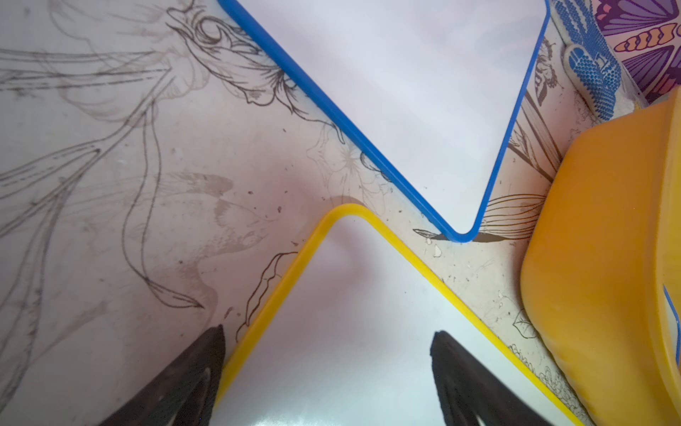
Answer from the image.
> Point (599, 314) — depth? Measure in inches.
5.5 in
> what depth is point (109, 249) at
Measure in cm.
8.3 cm
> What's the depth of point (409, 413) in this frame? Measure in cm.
12.8 cm
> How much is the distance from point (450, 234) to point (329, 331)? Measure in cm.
9.3 cm
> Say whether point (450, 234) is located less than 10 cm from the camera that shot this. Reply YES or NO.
NO
